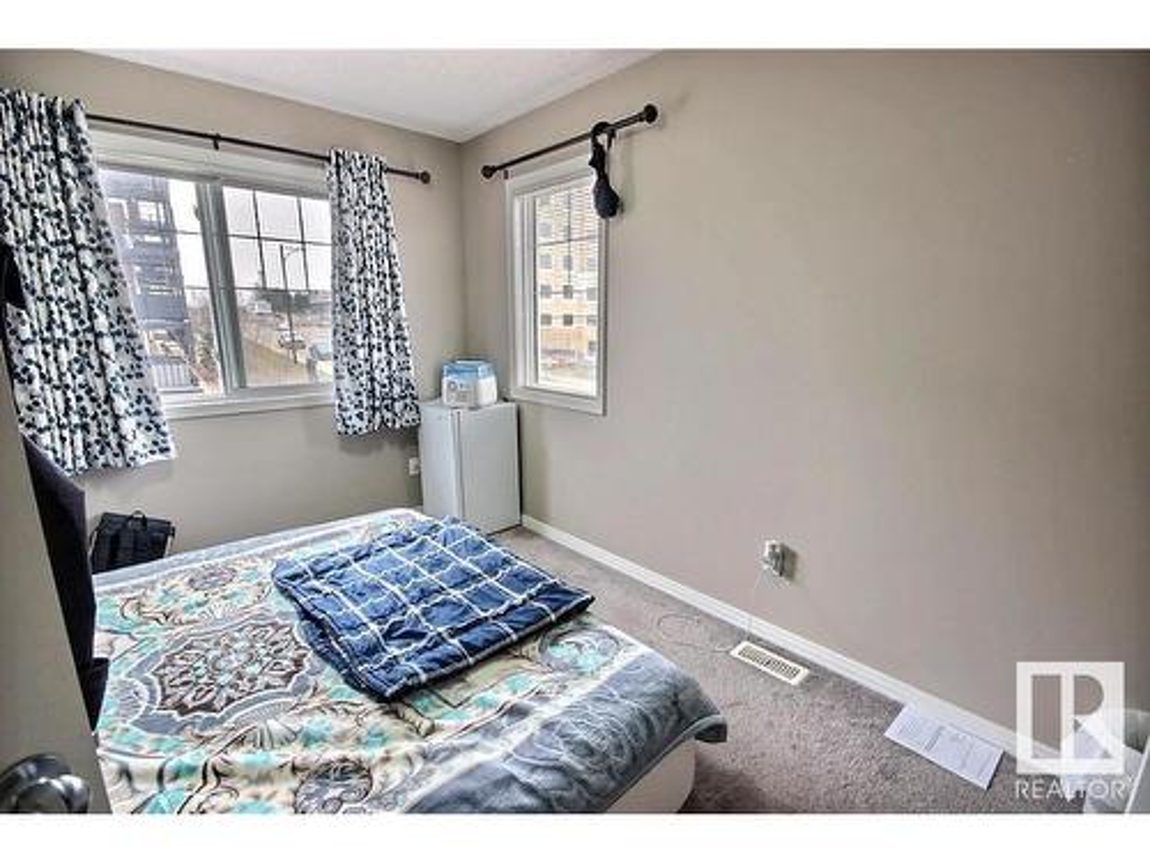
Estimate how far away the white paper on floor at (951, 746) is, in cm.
153.3
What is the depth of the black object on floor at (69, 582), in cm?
69.3
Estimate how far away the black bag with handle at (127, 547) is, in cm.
222.3
